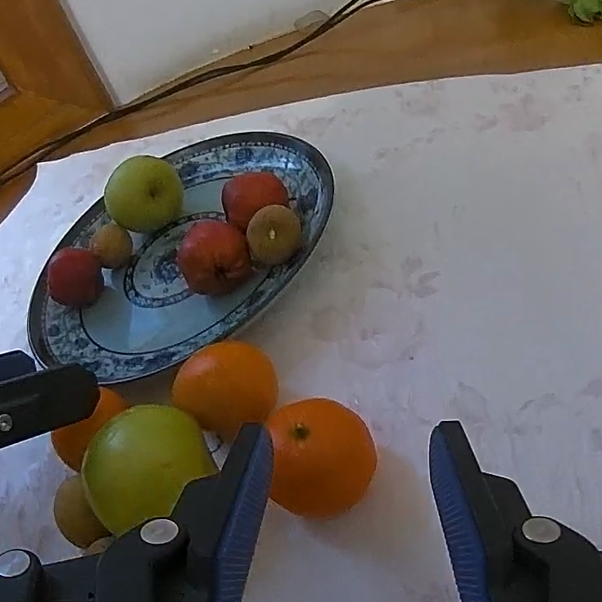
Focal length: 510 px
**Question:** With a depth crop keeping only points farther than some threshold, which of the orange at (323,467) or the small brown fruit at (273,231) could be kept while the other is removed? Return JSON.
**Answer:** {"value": "the small brown fruit"}

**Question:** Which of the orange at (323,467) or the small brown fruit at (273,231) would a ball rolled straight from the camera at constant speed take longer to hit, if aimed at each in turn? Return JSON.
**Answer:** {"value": "the small brown fruit"}

